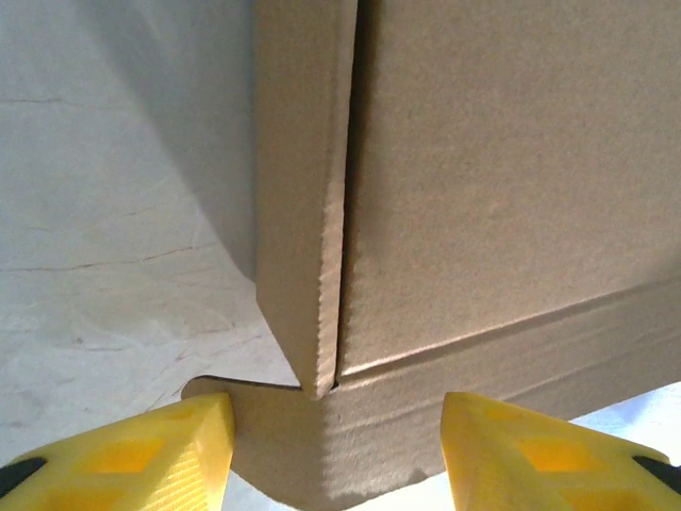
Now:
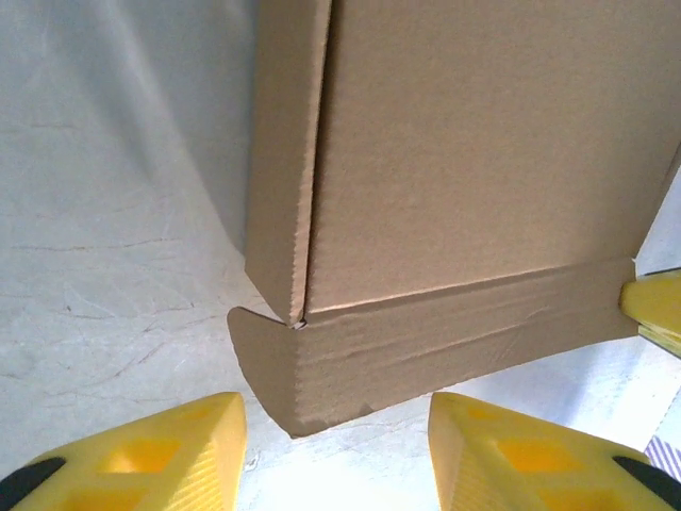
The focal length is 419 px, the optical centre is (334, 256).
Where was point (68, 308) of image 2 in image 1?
[79, 340]
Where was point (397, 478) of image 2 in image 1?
hidden
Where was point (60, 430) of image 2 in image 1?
hidden
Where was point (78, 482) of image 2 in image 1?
on the gripper
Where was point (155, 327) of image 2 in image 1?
[189, 354]
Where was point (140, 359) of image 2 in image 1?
[173, 391]
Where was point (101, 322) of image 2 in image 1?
[122, 353]
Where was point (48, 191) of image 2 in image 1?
[36, 193]
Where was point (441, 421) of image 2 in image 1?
on the gripper
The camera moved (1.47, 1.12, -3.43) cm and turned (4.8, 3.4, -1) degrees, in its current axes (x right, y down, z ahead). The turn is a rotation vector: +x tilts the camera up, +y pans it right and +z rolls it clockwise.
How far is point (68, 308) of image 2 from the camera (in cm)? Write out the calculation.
Match in image 1: (79, 340)
Lens distortion: small
With the camera's turn undone = (79, 340) rotated by (-4.8, -3.4, 1) degrees = (36, 376)
Disparity in y = 376 - 308 = 68 px
Pixels from centre = 376 - 256 = 120 px
Depth = (focal length * move down - pixels from centre * move ahead) / disparity = (419 * 1.12 - 120 * (-3.43)) / 68 = (469.28 - (-411.6)) / 68 = 880.88 / 68 = 13.0 cm
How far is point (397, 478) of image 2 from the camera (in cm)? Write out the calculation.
Match in image 1: hidden, so can't triangulate
Depth by eye: about 26.1 cm
